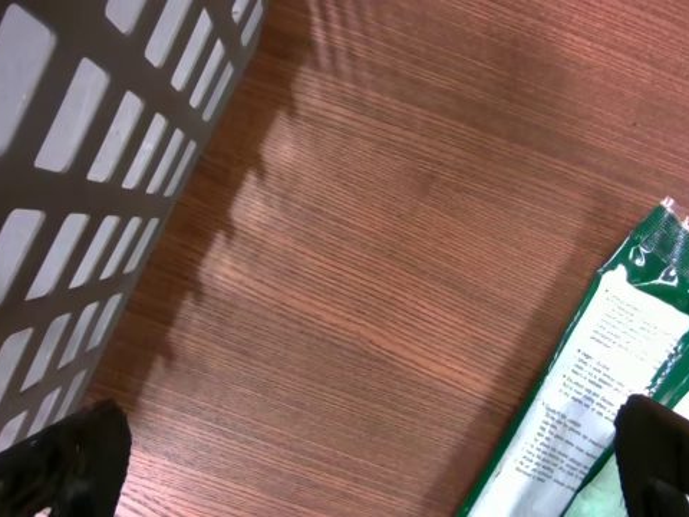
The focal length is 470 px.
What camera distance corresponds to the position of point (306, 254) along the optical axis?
255 mm

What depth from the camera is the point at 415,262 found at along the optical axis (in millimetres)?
253

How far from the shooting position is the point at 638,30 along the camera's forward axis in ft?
0.818

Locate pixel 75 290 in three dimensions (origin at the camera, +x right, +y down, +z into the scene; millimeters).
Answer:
(-90, 11, 162)

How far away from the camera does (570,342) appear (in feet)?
0.776

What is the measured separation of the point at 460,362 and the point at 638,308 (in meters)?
0.098

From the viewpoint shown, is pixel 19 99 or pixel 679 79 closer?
pixel 19 99

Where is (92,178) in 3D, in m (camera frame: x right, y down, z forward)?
(-0.071, -0.022, 0.135)

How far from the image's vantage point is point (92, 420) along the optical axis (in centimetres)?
8.7

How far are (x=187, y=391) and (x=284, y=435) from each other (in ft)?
0.190

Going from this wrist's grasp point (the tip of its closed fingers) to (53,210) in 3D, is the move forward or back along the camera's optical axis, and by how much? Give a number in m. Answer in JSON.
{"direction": "forward", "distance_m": 0.027}

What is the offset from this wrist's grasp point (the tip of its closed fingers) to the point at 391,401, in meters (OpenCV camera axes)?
(0.021, 0.044, 0.159)

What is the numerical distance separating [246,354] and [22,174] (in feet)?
0.553

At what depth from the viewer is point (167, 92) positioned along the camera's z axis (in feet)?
0.521

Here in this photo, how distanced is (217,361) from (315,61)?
17.1 cm

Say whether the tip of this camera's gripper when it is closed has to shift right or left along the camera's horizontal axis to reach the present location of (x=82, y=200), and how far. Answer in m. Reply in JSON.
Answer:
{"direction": "left", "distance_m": 0.079}

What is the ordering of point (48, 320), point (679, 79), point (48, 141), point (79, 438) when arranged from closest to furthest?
point (79, 438) < point (48, 141) < point (48, 320) < point (679, 79)

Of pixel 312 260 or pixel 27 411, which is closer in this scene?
pixel 27 411

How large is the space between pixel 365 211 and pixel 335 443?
127mm

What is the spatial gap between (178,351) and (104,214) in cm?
12.1

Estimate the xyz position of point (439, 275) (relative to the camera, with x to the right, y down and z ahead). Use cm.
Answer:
(5.2, 0.9, 25.3)

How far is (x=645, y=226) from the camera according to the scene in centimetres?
24.1

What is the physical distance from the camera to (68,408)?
0.703 feet

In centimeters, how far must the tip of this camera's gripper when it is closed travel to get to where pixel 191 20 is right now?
13.3

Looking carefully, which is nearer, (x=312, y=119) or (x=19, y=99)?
(x=19, y=99)

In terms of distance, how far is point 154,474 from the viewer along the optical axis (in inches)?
10.14

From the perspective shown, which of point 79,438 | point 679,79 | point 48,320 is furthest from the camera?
point 679,79
